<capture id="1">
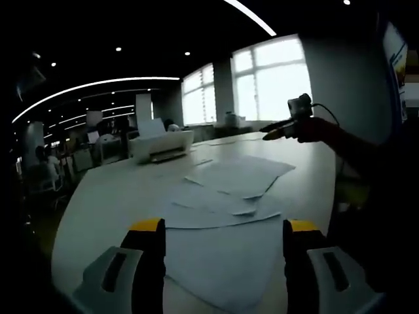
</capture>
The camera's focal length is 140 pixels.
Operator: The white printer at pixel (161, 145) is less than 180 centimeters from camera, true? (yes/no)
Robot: yes
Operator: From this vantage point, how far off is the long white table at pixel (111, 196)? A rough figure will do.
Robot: About 35 centimeters.
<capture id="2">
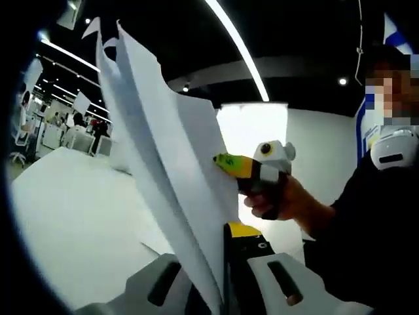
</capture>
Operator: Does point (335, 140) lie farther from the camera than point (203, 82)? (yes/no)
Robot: no
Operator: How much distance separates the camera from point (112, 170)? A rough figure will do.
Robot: I'd say 57 centimeters.
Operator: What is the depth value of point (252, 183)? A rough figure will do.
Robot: I'd say 21 centimeters.
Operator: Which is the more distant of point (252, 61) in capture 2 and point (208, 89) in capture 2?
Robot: Point (208, 89) in capture 2 lies farther out.
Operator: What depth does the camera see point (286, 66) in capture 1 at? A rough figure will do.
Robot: Close to 196 centimeters.
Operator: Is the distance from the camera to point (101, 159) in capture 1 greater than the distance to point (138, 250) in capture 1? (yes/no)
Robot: yes
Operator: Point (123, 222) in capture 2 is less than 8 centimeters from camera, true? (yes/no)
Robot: no
